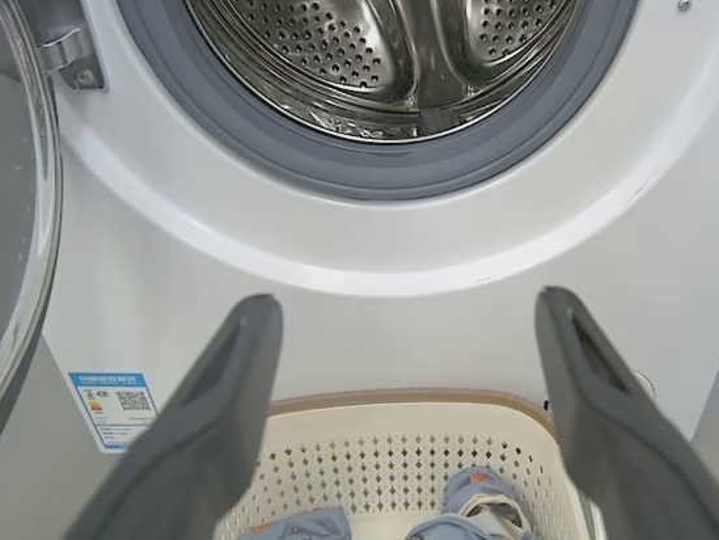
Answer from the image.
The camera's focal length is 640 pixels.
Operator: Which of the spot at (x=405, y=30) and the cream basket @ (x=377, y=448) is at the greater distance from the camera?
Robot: cream basket @ (x=377, y=448)
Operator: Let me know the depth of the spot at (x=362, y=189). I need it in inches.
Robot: 18.3
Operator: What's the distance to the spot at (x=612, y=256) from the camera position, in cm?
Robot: 46.6
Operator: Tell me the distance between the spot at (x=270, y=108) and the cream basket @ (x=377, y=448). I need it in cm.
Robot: 29.2
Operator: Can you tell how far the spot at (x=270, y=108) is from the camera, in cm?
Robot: 44.8
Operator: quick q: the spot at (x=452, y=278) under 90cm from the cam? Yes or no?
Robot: Yes.
